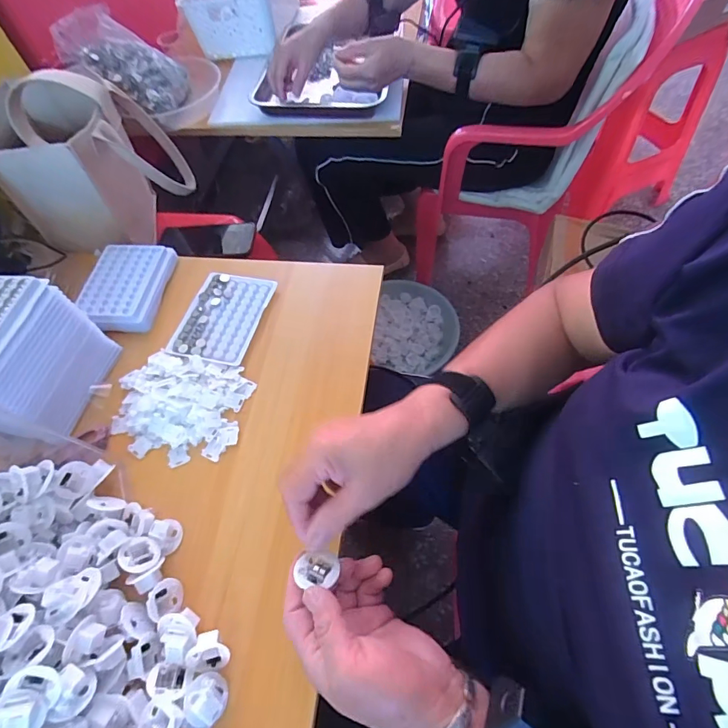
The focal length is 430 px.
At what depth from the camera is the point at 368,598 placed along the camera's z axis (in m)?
0.33

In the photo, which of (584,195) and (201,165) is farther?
(201,165)

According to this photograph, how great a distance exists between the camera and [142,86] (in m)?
0.81

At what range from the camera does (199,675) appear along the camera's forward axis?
0.33 metres

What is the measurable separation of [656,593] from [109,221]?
2.251ft

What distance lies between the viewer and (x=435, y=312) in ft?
3.63

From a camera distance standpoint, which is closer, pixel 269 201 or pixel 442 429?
pixel 442 429

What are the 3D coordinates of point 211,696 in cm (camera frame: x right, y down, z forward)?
(-11.4, 24.9, 32.1)

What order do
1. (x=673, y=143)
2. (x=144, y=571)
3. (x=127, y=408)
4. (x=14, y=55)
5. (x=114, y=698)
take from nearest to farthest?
(x=114, y=698) → (x=144, y=571) → (x=127, y=408) → (x=14, y=55) → (x=673, y=143)

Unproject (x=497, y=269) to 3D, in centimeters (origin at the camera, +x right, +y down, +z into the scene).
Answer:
(40.0, -28.2, 128.9)

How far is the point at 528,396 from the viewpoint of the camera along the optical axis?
0.38 meters

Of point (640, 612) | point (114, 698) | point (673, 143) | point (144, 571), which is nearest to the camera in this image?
point (640, 612)

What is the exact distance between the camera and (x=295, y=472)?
12.45 inches

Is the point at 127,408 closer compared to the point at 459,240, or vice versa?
the point at 127,408

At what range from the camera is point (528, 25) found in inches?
25.42

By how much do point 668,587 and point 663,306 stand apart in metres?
0.15

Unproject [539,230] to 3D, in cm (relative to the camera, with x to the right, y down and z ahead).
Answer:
(37.8, -28.9, 92.7)

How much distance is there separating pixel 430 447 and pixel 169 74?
0.93m

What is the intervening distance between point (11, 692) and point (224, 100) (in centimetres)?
91.1

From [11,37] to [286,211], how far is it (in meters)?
0.75

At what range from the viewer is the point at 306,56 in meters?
0.82

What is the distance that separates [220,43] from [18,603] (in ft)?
3.58

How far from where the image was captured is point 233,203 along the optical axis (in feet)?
4.82
